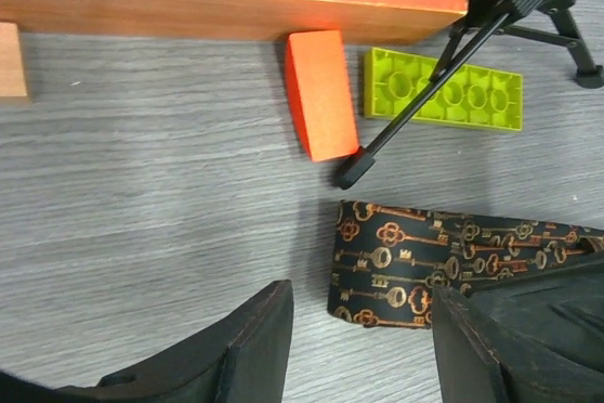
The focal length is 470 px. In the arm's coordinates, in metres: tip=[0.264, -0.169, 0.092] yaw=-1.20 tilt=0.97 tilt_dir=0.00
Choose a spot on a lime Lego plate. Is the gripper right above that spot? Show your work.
Lime Lego plate: pixel (477, 100)
Spot straight below the gripper: (282, 274)
Error right in the picture ≈ 0.106 m
Error up in the picture ≈ 0.092 m
Picture right, in the arm's axes = (cos(yaw), sin(yaw)) = (cos(-1.20), sin(-1.20)) = (0.362, -0.932)
Picture up, in the arm's axes = (-sin(yaw), cos(yaw)) = (0.932, 0.362)
Move = error right × picture right + error up × picture up = 0.106 × (0.362, -0.932) + 0.092 × (0.932, 0.362) = (0.124, -0.065) m
Target = tip + move = (0.264, -0.169) + (0.124, -0.065) = (0.388, -0.234) m
Distance to move = √(0.124² + (-0.065)²) = 0.140 m
Lined up (within 0.02 m)? 0.140 ≥ 0.02, so no
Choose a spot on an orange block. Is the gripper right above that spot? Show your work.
Orange block: pixel (315, 54)
Spot straight below the gripper: (282, 274)
Error right in the picture ≈ 0.006 m
Error up in the picture ≈ 0.096 m
Picture right, in the arm's axes = (cos(yaw), sin(yaw)) = (cos(-1.20), sin(-1.20)) = (0.362, -0.932)
Picture up, in the arm's axes = (-sin(yaw), cos(yaw)) = (0.932, 0.362)
Move = error right × picture right + error up × picture up = 0.006 × (0.362, -0.932) + 0.096 × (0.932, 0.362) = (0.092, 0.029) m
Target = tip + move = (0.264, -0.169) + (0.092, 0.029) = (0.356, -0.140) m
Distance to move = √(0.092² + 0.029²) = 0.096 m
Lined up (within 0.02 m)? 0.096 ≥ 0.02, so no
